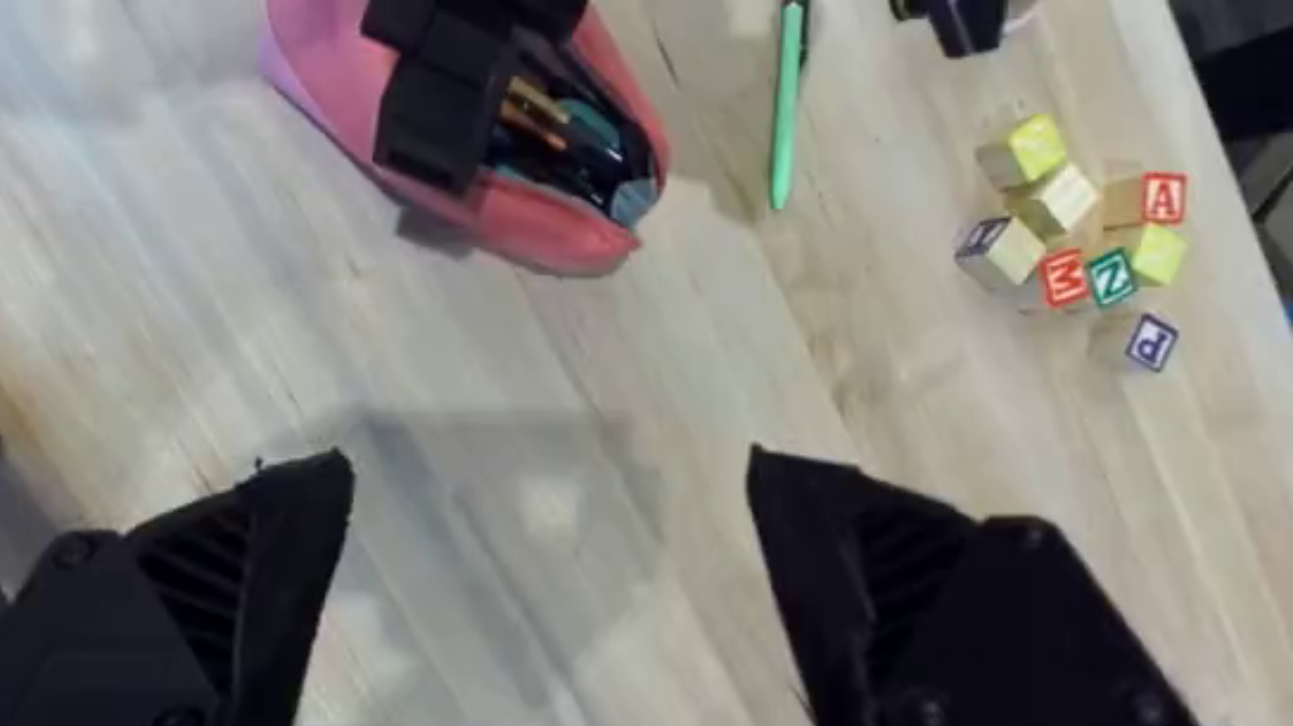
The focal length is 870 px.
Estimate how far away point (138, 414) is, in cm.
45.3
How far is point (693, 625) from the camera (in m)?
0.521
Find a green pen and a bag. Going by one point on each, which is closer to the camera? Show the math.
Green pen: at (784, 84), depth ≈ 49.6 cm
Bag: at (511, 200), depth ≈ 42.9 cm
Depths: 42.9 < 49.6
Closer: bag
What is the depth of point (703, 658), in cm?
52.3
